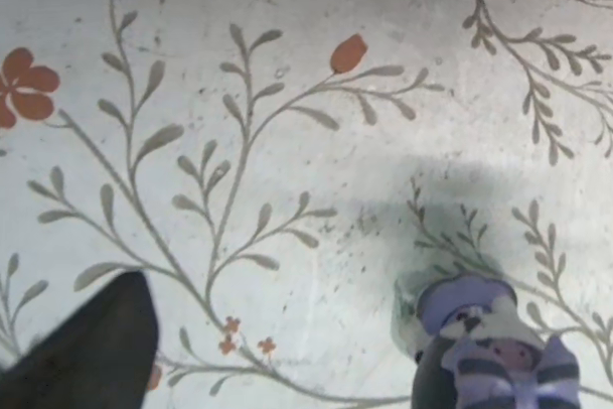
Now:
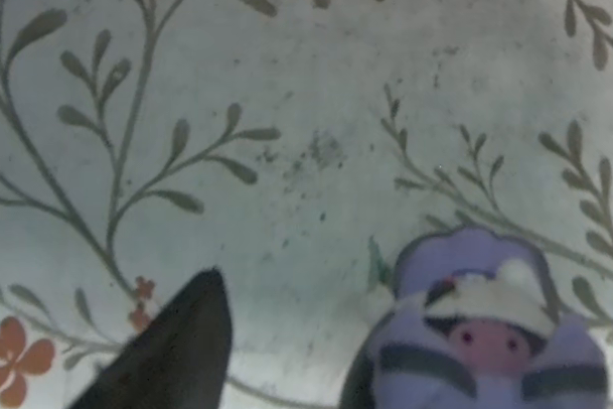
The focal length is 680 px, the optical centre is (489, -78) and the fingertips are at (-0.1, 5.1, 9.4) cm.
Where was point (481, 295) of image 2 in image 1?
[494, 322]
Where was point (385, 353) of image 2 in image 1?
[461, 363]
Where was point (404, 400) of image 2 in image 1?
[479, 389]
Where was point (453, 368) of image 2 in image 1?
[501, 369]
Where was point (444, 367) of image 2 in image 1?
[496, 369]
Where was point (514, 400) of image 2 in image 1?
[532, 385]
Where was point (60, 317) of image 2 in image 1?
[168, 349]
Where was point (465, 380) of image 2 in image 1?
[507, 376]
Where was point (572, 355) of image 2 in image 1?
[560, 358]
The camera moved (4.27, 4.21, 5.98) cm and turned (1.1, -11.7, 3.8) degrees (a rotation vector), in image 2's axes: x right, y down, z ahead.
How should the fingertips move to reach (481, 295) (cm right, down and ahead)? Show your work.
Same point in image 1: (494, 322)
Lens distortion: small
With the camera's turn undone = (494, 322) rotated by (-1.1, 11.7, -3.8) degrees = (664, 345)
Disparity in x = 664 - 481 = 183 px
Pixels from centre = 664 - 489 = 175 px
Depth = (focal length * move right - pixels from centre * move ahead) / disparity = (680 * 4.27 - 175 * 5.98) / 183 = (2903.6 - 1046.5) / 183 = 1857.1 / 183 = 10.1 cm
Right of the camera ≈ -0.1 cm
Down from the camera ≈ 5.2 cm
Offset = (right, down, depth) - fingertips = (-0.1, 5.2, 10.1) - (-0.1, 5.1, 9.4) = (0.0, 0.1, 0.7) cm
Would the fingertips close on that exact spot? maybe
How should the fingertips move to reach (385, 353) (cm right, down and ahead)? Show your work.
Same point in image 1: (461, 363)
Lens distortion: small
With the camera's turn undone = (461, 363) rotated by (-1.1, 11.7, -3.8) degrees = (632, 386)
Disparity in x = 632 - 385 = 247 px
Pixels from centre = 632 - 489 = 143 px
Depth = (focal length * move right - pixels from centre * move ahead) / disparity = (680 * 4.27 - 143 * 5.98) / 247 = (2903.6 - 855.14) / 247 = 2048.46 / 247 = 8.3 cm
Right of the camera ≈ -1.3 cm
Down from the camera ≈ 4.9 cm
Offset = (right, down, depth) - fingertips = (-1.3, 4.9, 8.3) - (-0.1, 5.1, 9.4) = (-1.2, -0.2, -1.1) cm
Would the fingertips close on that exact spot? yes
